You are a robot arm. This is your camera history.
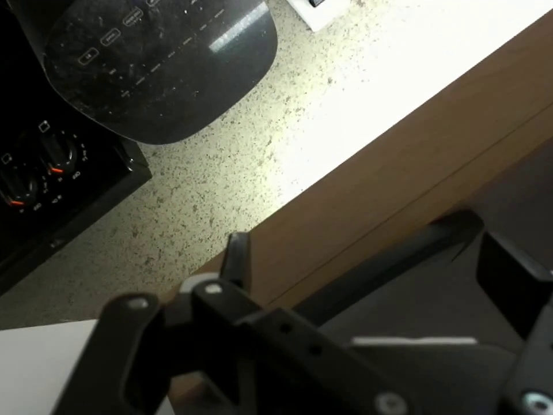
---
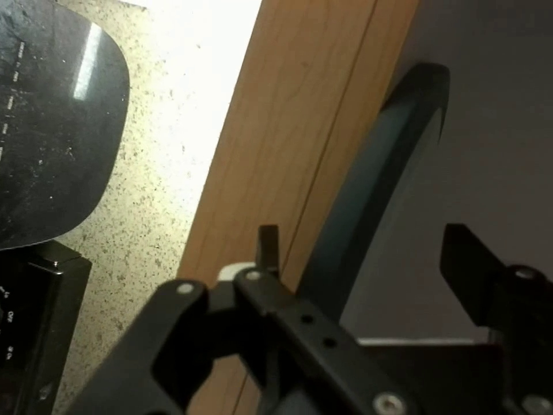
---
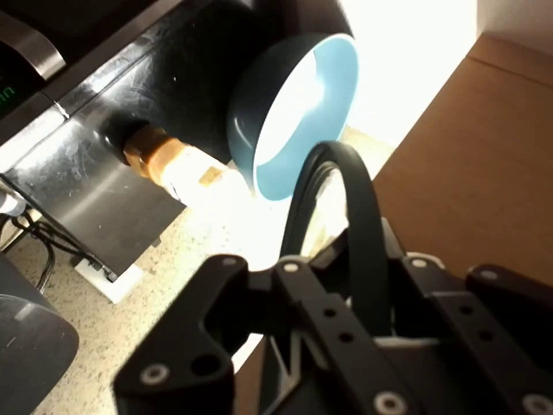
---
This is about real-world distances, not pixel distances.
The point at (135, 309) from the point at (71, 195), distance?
28.4 centimetres.
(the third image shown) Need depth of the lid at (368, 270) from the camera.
12.6 centimetres.
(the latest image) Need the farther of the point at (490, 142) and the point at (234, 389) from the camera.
The point at (490, 142).
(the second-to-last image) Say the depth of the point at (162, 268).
56.4 centimetres.
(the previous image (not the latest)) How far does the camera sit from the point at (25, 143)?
43.4 centimetres.
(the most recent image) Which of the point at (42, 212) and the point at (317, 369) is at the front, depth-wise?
The point at (317, 369).
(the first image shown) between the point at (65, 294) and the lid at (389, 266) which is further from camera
The point at (65, 294).
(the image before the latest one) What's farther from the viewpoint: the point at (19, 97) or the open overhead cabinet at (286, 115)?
The point at (19, 97).
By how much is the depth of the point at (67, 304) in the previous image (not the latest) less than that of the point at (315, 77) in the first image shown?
14.0 centimetres.
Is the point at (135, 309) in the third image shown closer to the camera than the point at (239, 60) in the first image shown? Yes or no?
No.
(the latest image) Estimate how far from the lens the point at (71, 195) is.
53.7 centimetres.
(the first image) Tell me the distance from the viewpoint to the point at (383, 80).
61.7 centimetres.
